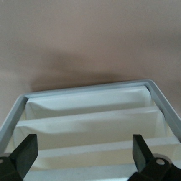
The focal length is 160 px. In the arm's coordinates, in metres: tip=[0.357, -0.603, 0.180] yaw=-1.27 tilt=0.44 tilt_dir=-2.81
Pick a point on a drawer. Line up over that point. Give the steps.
Drawer: at (85, 120)
Where the gripper would land: (88, 66)
Gap right in the picture ≈ -0.006 m
Gap up in the picture ≈ -0.059 m
Picture right, in the arm's axes = (cos(yaw), sin(yaw)) = (cos(-1.27), sin(-1.27)) = (0.296, -0.955)
Picture up, in the arm's axes = (-sin(yaw), cos(yaw)) = (0.955, 0.296)
Move = gap right · picture right + gap up · picture up = -0.006 · (0.296, -0.955) + (-0.059) · (0.955, 0.296) = (-0.058, -0.012) m
New position = tip + move = (0.357, -0.603) + (-0.058, -0.012) = (0.299, -0.615) m
Length of the move = √((-0.058)² + (-0.012)²) = 0.059 m
Lined up to begin with (within 0.02 m)? 0.059 ≥ 0.02, so no
